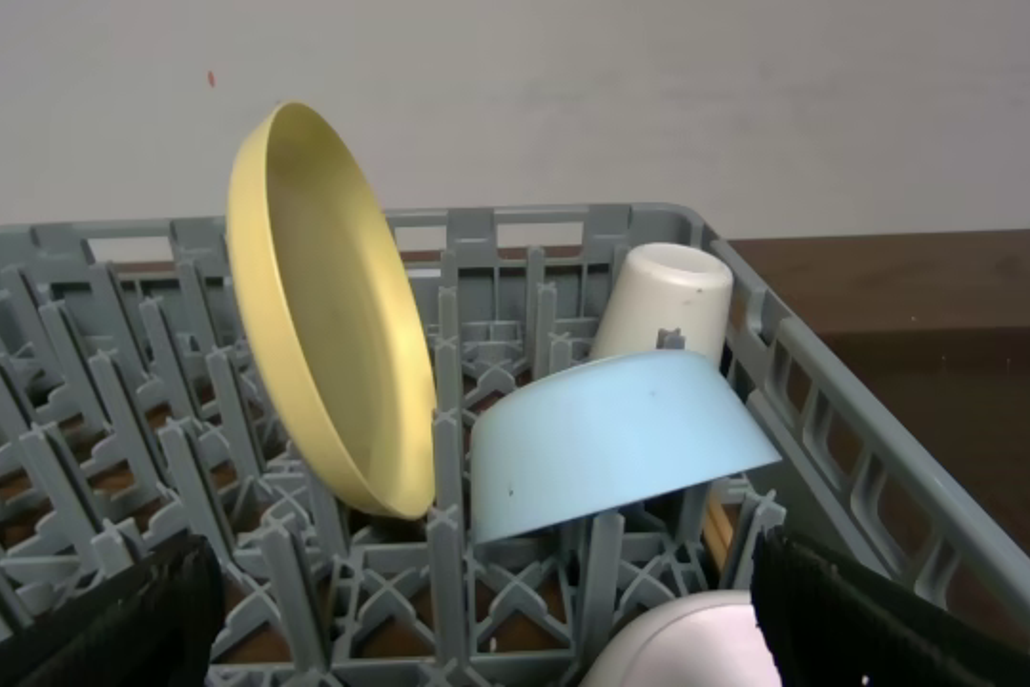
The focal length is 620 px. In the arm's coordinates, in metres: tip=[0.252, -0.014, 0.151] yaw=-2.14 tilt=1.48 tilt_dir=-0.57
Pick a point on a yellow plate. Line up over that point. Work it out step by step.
Yellow plate: pixel (321, 283)
Spot straight below the gripper: below the image
Error right in the image ≈ -0.075 m
Error up in the image ≈ 0.200 m
Image right, in the arm's axes = (cos(yaw), sin(yaw)) = (cos(-2.14), sin(-2.14)) = (-0.539, -0.842)
Image up, in the arm's axes = (-sin(yaw), cos(yaw)) = (0.842, -0.539)
Move = error right · image right + error up · image up = -0.075 · (-0.539, -0.842) + 0.200 · (0.842, -0.539) = (0.209, -0.045) m
New position = tip + move = (0.252, -0.014) + (0.209, -0.045) = (0.461, -0.059) m
Distance to move = √(0.209² + (-0.045)²) = 0.214 m
Lined up before the move (within 0.02 m)? 0.214 ≥ 0.02, so no
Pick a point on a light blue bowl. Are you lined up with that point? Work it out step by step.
Light blue bowl: pixel (632, 428)
Spot straight below the gripper: below the image
Error right in the image ≈ 0.047 m
Error up in the image ≈ 0.086 m
Image right, in the arm's axes = (cos(yaw), sin(yaw)) = (cos(-2.14), sin(-2.14)) = (-0.539, -0.842)
Image up, in the arm's axes = (-sin(yaw), cos(yaw)) = (0.842, -0.539)
Move = error right · image right + error up · image up = 0.047 · (-0.539, -0.842) + 0.086 · (0.842, -0.539) = (0.047, -0.086) m
New position = tip + move = (0.252, -0.014) + (0.047, -0.086) = (0.299, -0.100) m
Distance to move = √(0.047² + (-0.086)²) = 0.098 m
Lined up (within 0.02 m)? 0.098 ≥ 0.02, so no
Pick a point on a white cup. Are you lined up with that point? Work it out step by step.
White cup: pixel (674, 283)
Spot straight below the gripper: below the image
Error right in the image ≈ 0.097 m
Error up in the image ≈ 0.218 m
Image right, in the arm's axes = (cos(yaw), sin(yaw)) = (cos(-2.14), sin(-2.14)) = (-0.539, -0.842)
Image up, in the arm's axes = (-sin(yaw), cos(yaw)) = (0.842, -0.539)
Move = error right · image right + error up · image up = 0.097 · (-0.539, -0.842) + 0.218 · (0.842, -0.539) = (0.131, -0.199) m
New position = tip + move = (0.252, -0.014) + (0.131, -0.199) = (0.383, -0.213) m
Distance to move = √(0.131² + (-0.199)²) = 0.238 m
Lined up (within 0.02 m)? 0.238 ≥ 0.02, so no
